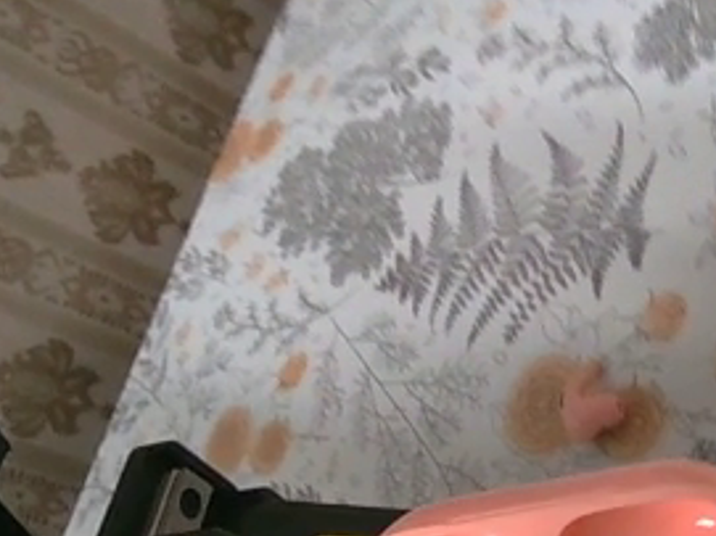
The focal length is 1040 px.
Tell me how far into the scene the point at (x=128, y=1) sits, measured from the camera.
74 cm.
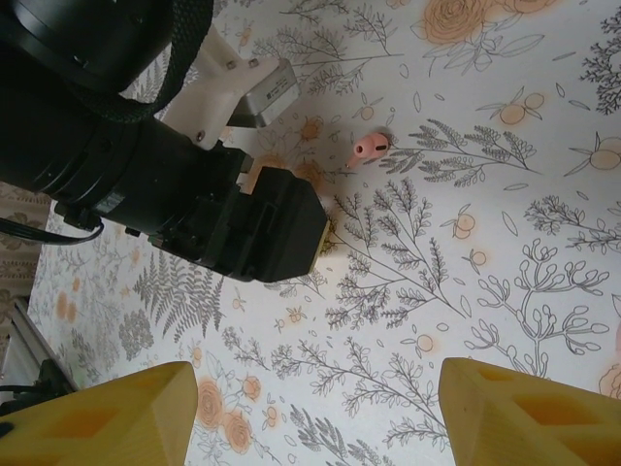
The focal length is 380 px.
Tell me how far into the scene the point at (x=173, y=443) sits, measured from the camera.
8 cm.
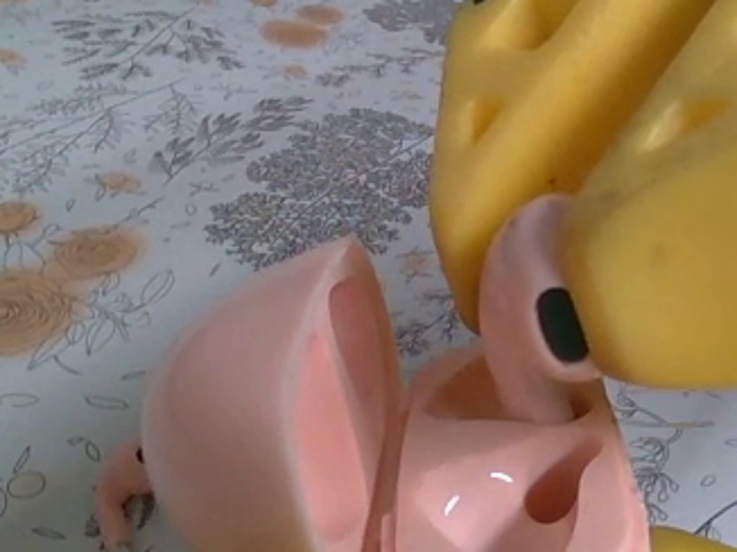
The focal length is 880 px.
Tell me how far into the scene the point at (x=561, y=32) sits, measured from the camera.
8 cm.
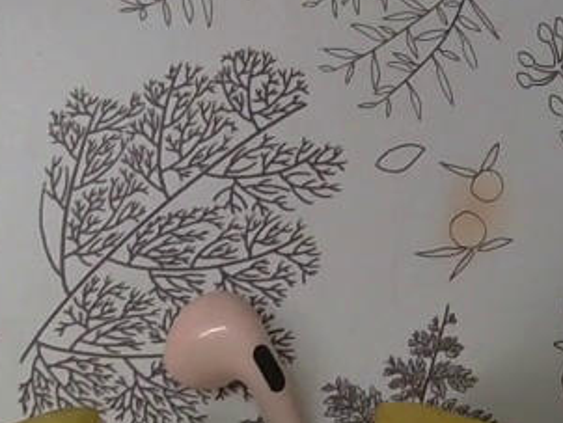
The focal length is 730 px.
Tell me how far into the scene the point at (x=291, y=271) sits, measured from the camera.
13 cm.
